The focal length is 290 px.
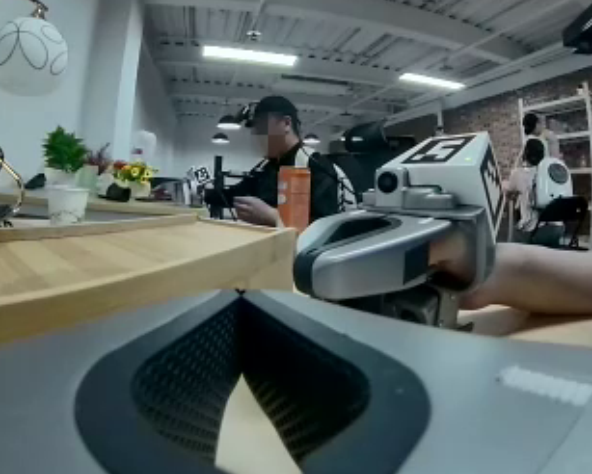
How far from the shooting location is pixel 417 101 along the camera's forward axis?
184.75 inches

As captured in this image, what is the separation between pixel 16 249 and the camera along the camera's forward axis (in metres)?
0.122

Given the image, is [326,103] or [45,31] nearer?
[45,31]

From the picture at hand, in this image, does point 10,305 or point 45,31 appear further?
point 45,31

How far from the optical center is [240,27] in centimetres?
294.1

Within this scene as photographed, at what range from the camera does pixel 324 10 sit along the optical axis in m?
2.385

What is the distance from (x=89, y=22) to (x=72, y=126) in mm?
896

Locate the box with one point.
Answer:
[114,266]

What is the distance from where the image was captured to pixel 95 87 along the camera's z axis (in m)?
1.766

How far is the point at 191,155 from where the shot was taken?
14.363 ft

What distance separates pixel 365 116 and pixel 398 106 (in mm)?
631

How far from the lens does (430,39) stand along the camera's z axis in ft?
9.249

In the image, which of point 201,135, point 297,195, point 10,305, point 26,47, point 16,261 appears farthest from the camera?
point 201,135

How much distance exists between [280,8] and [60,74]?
2.845 metres

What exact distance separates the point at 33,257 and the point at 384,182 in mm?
234

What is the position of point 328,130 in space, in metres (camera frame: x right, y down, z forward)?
(0.621, -1.839, 4.903)

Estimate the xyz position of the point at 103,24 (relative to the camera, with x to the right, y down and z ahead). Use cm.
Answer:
(-160.6, -174.9, 165.2)

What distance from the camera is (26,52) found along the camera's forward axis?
235 millimetres
